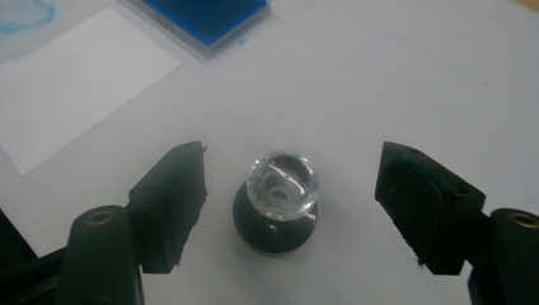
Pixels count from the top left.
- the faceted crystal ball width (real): 0.035 meters
